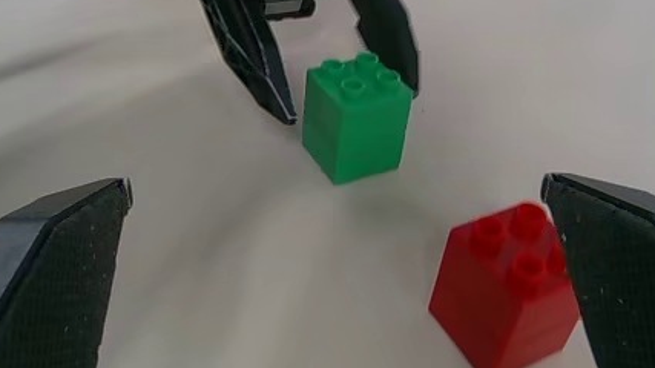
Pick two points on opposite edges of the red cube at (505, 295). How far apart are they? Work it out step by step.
Actual span: about 4.7 cm
Endpoints: (469, 223), (538, 360)
Span in the image = sqrt((538 - 469)^2 + (360 - 223)^2) = 153 px
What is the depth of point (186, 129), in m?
0.27
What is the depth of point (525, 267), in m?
0.17
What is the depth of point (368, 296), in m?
0.20
